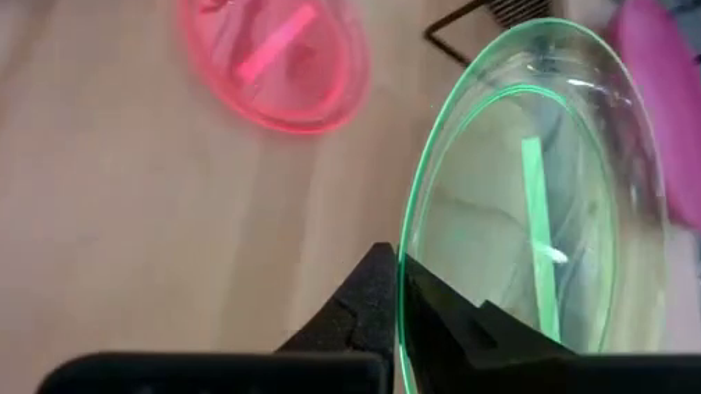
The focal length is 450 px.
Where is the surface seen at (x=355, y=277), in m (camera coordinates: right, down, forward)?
(0.001, 0.015, 0.086)

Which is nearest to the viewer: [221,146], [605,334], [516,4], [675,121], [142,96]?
[605,334]

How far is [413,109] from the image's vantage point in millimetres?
415

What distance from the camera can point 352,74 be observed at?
37.0 centimetres

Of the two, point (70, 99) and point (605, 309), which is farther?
point (70, 99)

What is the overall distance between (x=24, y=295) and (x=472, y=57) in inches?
17.60

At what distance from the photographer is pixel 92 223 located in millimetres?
238

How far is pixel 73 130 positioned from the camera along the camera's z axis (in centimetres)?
24.0

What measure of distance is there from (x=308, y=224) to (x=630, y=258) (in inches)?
7.67

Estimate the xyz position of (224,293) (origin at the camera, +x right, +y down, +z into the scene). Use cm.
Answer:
(-7.6, 5.8, 27.5)

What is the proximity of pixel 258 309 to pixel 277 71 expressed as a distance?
16.8cm

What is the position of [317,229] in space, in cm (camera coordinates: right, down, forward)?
(-2.4, 2.3, 32.5)

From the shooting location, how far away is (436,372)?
7.4 cm

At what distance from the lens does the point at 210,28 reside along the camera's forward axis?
30.1 centimetres

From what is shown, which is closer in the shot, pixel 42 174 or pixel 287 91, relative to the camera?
pixel 42 174

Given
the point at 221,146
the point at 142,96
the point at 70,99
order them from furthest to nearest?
the point at 221,146, the point at 142,96, the point at 70,99

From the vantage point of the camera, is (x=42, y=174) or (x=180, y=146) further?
(x=180, y=146)

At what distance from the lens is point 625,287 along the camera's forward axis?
0.217m

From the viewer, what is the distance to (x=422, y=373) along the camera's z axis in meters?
0.083

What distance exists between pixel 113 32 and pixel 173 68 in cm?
3.8

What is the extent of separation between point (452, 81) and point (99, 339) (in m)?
0.380

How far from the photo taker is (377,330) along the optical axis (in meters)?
0.066

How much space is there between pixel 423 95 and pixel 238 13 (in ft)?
0.619
